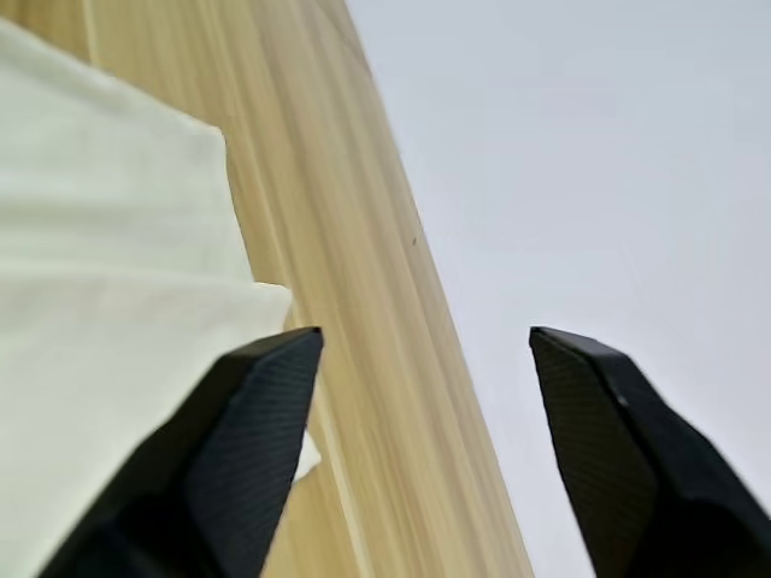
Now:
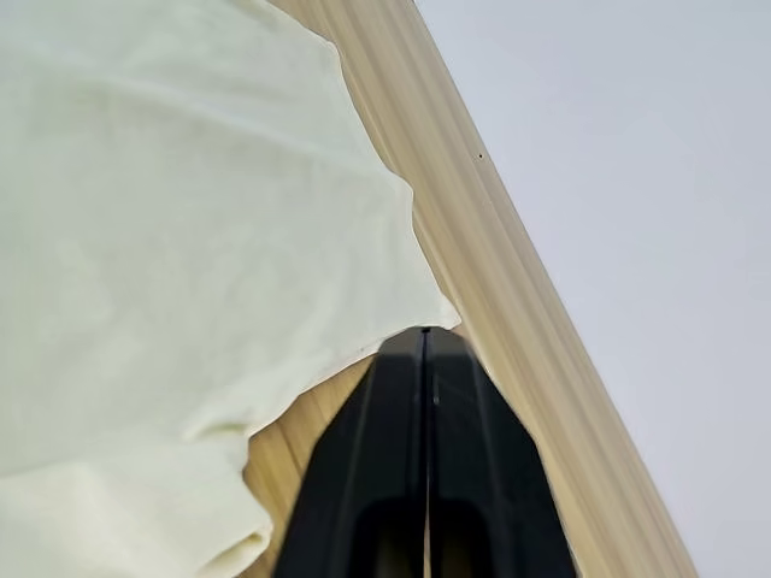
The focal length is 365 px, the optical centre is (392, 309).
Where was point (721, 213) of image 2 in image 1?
hidden
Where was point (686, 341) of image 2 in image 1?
hidden
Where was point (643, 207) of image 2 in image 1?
hidden
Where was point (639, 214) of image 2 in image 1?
hidden
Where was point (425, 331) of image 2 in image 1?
on the gripper
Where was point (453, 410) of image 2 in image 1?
on the gripper
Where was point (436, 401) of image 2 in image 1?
on the gripper
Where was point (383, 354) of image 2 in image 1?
on the gripper
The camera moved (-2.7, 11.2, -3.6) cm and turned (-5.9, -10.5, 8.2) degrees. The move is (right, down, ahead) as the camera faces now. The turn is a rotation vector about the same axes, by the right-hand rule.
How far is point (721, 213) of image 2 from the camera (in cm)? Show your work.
Match in image 1: hidden, so can't triangulate
Estimated depth ≈ 43.0 cm
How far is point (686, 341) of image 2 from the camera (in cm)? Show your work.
Match in image 1: hidden, so can't triangulate
Estimated depth ≈ 46.4 cm
